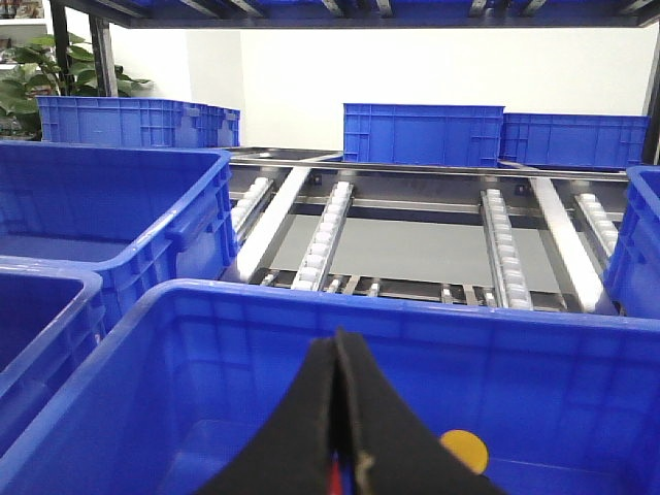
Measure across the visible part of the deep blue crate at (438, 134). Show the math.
Real span ≈ 42.6 cm
Edges: (345, 134), (499, 136)
Span in pixels = √((499 − 345)² + (136 − 134)²) = 154 px
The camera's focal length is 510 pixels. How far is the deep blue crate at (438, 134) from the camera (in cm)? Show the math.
Depth = focal length × real span ÷ span in pixels = 510 × 42.6 ÷ 154 = 141.1 cm
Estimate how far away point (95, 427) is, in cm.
35.0
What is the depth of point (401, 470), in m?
0.066
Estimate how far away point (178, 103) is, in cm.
157.7
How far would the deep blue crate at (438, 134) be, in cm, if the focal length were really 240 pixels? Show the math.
Depth = focal length × real span ÷ span in pixels = 240 × 42.6 ÷ 154 = 66.4 cm
